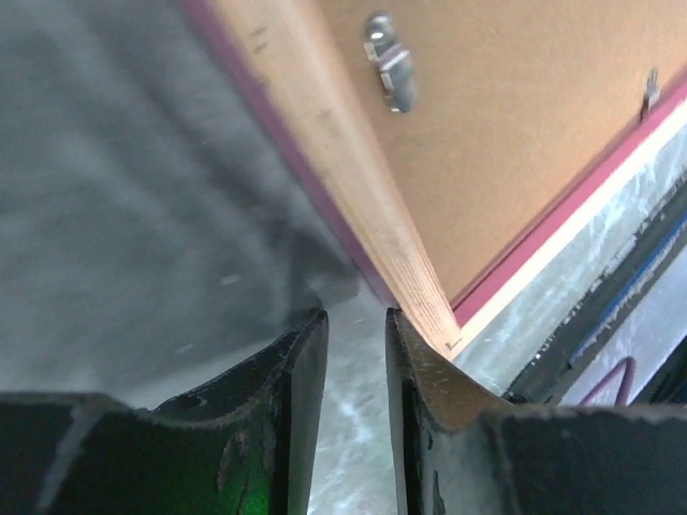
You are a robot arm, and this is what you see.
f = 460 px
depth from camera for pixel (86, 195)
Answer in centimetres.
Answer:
9.3
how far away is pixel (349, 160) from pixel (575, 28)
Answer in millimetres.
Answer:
97
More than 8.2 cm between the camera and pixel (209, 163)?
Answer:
Yes
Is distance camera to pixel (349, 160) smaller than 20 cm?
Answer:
Yes
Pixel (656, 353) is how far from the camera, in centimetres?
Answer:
59.4
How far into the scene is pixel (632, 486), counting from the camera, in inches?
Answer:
1.1
